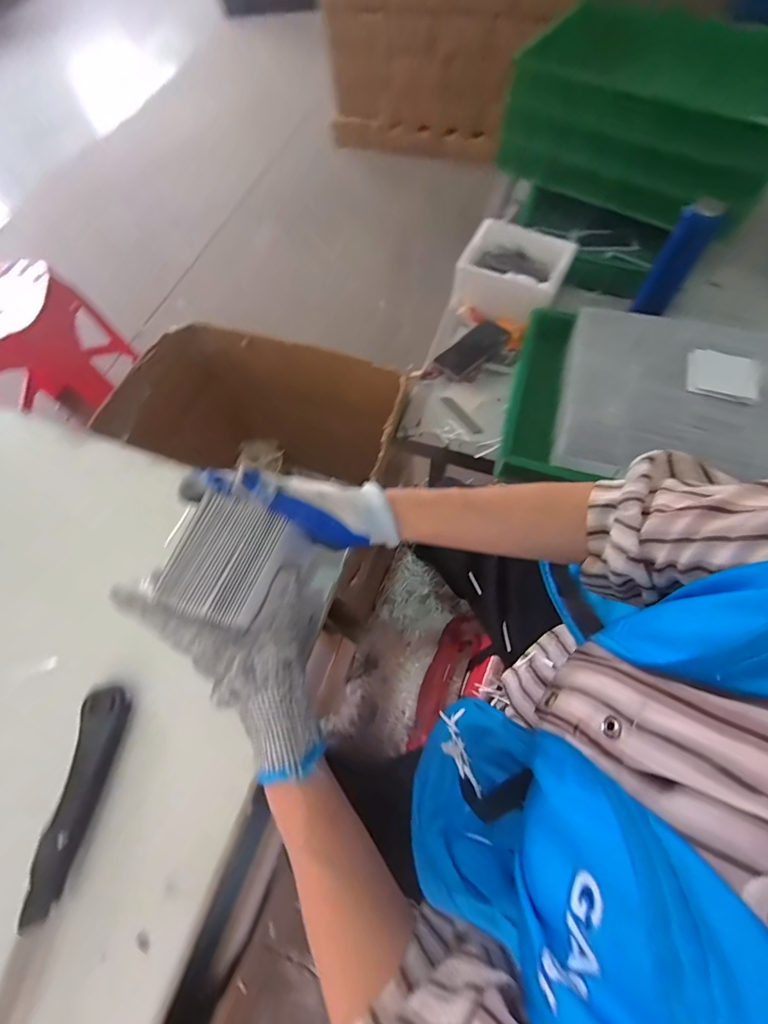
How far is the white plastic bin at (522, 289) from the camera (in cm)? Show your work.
Edge pixels: (458, 258), (559, 288)
Real size ≈ 21.4 cm
Apparent size = √((559 − 458)² + (288 − 258)²) = 105 px
Focal length ≈ 410 px
Depth = focal length × real size ÷ apparent size = 410 × 21.4 ÷ 105 = 83.6 cm
